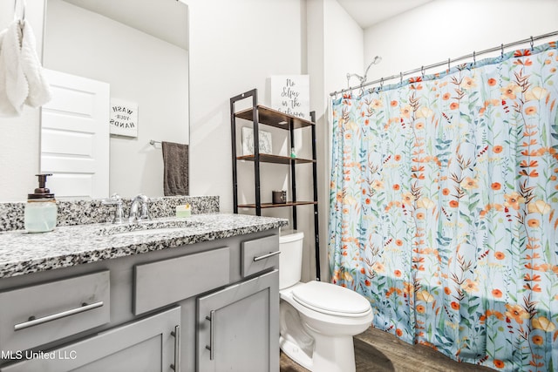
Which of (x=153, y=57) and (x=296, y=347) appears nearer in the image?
(x=153, y=57)

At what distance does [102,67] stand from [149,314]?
3.64 feet

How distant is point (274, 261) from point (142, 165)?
0.82 m

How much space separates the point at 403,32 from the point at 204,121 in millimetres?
2277

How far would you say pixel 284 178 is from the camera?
2.12 metres

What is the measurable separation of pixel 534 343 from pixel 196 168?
210 centimetres

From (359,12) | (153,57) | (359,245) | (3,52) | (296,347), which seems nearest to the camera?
(3,52)

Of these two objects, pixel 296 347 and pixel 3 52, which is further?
pixel 296 347

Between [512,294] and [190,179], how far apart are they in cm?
191

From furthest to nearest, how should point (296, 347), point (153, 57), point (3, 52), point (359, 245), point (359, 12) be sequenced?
point (359, 12)
point (359, 245)
point (296, 347)
point (153, 57)
point (3, 52)

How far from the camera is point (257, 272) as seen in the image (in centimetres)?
106

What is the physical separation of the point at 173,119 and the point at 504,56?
1.90 meters

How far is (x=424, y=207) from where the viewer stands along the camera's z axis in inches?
67.3

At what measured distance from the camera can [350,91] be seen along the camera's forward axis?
209 centimetres

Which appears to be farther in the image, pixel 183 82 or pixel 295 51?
pixel 295 51

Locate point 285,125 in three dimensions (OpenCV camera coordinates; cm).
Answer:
(5, -48, 200)

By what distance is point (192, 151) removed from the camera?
4.89 feet

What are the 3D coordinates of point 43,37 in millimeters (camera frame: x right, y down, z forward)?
(-954, -600, 1040)

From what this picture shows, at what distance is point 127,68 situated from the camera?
4.15ft

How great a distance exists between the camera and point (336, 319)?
4.25ft

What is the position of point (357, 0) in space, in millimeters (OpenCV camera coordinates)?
(720, -1713, 2371)

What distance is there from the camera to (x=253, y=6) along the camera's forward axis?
1.88m

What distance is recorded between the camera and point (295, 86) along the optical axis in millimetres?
1980
